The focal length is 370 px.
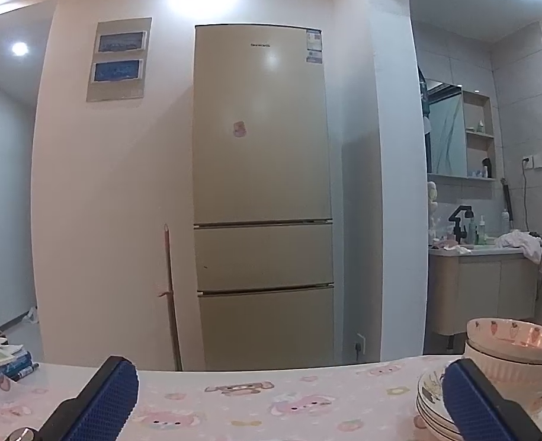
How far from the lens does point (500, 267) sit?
161.8cm

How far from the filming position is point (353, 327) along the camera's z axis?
71.04 inches

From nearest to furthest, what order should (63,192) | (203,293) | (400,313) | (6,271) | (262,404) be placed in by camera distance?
(262,404) → (203,293) → (400,313) → (63,192) → (6,271)

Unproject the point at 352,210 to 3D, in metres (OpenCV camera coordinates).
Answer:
(0.417, -0.053, 1.836)

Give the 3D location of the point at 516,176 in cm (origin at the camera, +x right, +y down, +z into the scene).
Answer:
(163.6, -33.1, 204.0)

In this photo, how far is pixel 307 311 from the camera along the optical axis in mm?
1360

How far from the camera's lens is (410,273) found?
153.0 cm

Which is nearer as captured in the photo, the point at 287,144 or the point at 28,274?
the point at 287,144

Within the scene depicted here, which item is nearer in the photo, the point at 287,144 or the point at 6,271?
the point at 287,144

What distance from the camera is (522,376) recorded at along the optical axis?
24.9 centimetres

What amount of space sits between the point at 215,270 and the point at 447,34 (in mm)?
2241

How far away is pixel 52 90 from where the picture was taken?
1672mm

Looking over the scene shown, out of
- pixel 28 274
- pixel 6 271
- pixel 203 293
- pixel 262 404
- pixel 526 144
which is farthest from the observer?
pixel 28 274

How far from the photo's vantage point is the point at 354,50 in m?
1.718

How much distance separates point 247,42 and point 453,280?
1400mm

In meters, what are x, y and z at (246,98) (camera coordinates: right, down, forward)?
(-0.095, -0.468, 1.344)

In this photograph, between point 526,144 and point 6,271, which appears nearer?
point 526,144

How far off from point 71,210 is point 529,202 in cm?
270.0

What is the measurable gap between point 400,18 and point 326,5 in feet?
1.939

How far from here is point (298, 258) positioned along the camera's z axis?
53.62 inches

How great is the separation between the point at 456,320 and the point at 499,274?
1.173 ft

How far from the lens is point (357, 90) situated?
171.8cm

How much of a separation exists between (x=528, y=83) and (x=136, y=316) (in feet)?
9.065
